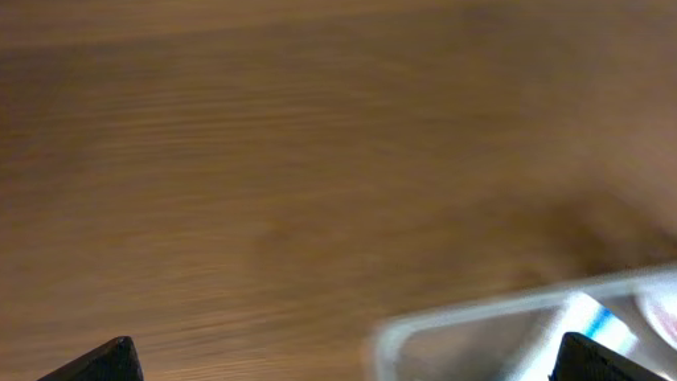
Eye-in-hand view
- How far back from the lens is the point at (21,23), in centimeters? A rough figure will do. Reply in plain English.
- From where the picture was taken, the point at (21,23) is about 39 cm away.
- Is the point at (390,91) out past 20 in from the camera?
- no
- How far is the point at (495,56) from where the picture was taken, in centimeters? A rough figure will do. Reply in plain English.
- Seen from the camera, the point at (495,56) lies at a depth of 38 cm.
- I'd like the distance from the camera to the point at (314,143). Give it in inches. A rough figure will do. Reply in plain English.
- The z-distance from the camera to the point at (314,143) is 14 in.
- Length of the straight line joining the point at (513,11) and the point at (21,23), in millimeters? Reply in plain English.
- From the point at (513,11) to the point at (21,23) it is 439 mm.
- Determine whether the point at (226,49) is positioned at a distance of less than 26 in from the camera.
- yes
